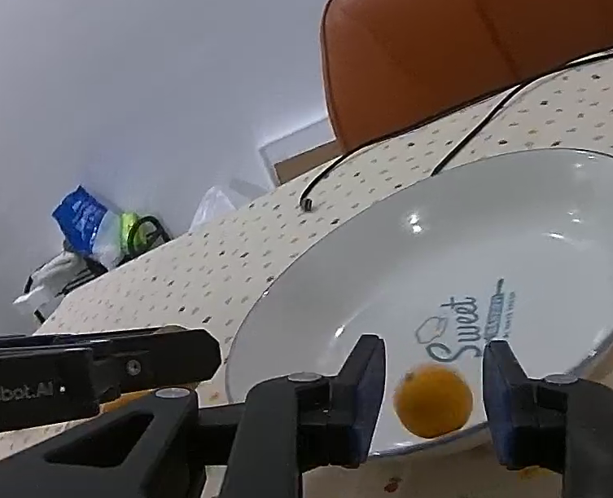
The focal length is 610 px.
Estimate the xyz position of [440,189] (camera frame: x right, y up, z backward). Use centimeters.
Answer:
(7.6, 3.4, -33.9)

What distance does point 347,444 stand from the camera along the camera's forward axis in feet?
0.319

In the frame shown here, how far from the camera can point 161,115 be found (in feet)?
6.392

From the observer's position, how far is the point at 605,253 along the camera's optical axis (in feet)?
0.797

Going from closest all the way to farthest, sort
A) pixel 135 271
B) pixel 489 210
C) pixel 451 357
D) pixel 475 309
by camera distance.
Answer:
pixel 451 357 < pixel 475 309 < pixel 489 210 < pixel 135 271

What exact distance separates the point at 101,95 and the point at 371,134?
5.208 ft

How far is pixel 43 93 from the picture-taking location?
2.004 metres

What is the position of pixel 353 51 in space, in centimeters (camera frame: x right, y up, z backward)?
(4.9, 22.1, -66.0)

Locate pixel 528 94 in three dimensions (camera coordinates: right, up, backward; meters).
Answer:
(0.191, 0.134, -0.491)

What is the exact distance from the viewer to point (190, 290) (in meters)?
0.515

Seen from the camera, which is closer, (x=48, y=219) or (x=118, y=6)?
(x=118, y=6)

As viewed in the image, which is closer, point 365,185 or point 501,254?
point 501,254

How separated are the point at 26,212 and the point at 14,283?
0.390 meters

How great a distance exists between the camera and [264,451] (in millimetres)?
76

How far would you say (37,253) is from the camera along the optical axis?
2354 millimetres

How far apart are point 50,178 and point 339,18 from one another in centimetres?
180.6

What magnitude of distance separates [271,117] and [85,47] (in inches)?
27.53

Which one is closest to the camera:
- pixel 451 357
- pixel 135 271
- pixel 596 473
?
pixel 596 473

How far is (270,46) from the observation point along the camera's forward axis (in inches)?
69.78

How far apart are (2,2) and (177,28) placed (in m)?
0.732

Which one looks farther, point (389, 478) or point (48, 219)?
point (48, 219)

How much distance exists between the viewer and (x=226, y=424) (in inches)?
3.68

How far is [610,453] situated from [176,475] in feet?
0.193
